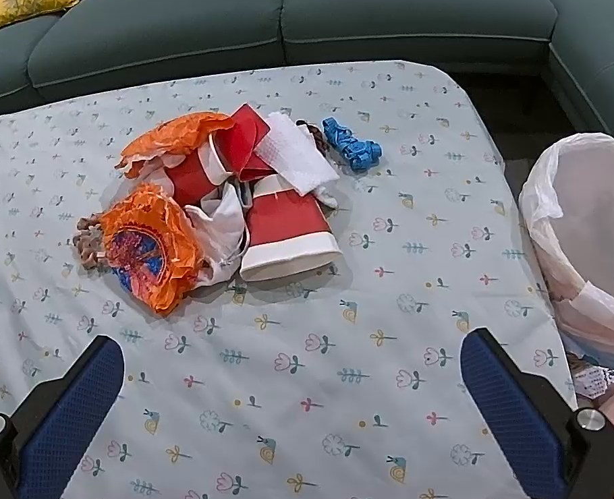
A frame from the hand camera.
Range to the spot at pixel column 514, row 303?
About 13.2 inches.

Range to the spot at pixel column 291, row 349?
About 13.1 inches.

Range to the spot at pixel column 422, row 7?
About 31.7 inches.

